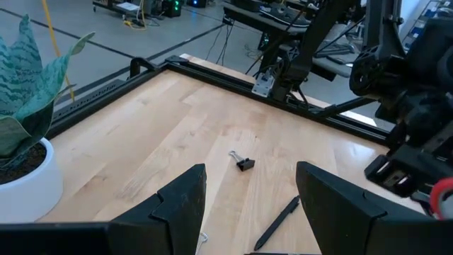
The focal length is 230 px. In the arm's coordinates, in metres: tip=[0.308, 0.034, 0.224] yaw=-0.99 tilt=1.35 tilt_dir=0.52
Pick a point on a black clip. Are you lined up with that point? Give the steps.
Black clip: pixel (245, 163)
Where the gripper would land, going straight down: below the image
Gap right in the image ≈ 0.079 m
Gap up in the image ≈ 0.257 m
Image right, in the arm's axes = (cos(yaw), sin(yaw)) = (cos(-0.99), sin(-0.99)) = (0.549, -0.836)
Image up, in the arm's axes = (-sin(yaw), cos(yaw)) = (0.836, 0.549)
Move = gap right * image right + gap up * image up = 0.079 * (0.549, -0.836) + 0.257 * (0.836, 0.549) = (0.258, 0.075) m
Goal = tip + move = (0.308, 0.034) + (0.258, 0.075) = (0.566, 0.109) m
Length of the move = sqrt(0.258^2 + 0.075^2) = 0.269 m
Lined up (within 0.02 m)? 0.269 >= 0.02, so no
